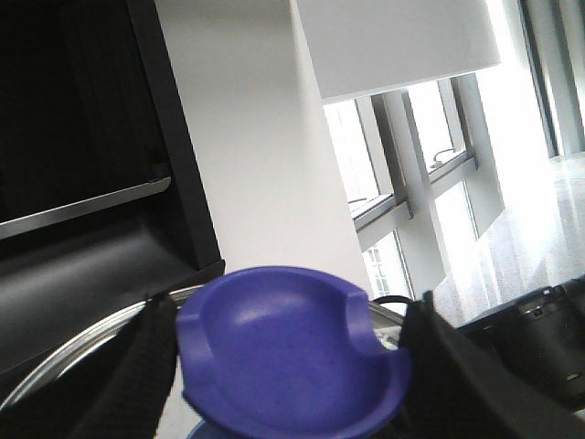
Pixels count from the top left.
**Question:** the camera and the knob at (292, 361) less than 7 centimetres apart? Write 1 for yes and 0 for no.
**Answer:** 0

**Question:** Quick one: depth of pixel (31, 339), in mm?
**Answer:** Depth: 368 millimetres.

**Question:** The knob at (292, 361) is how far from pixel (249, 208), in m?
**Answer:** The distance is about 0.533 metres.

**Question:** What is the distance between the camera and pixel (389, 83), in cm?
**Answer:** The depth is 123.1 centimetres.

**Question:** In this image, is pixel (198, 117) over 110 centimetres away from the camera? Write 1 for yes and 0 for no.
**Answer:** 0

